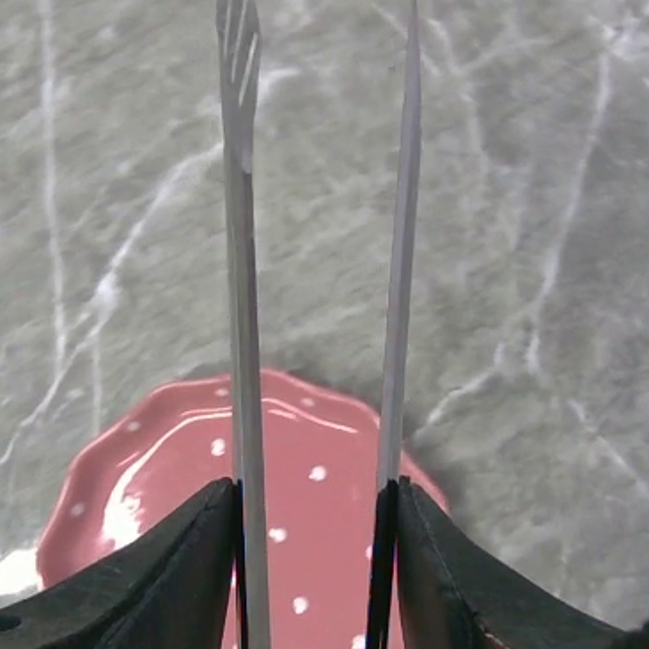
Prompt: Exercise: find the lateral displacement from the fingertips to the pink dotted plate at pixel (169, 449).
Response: 0.077 meters left, more or less.

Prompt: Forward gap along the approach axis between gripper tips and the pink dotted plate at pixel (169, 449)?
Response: 0.118 meters.

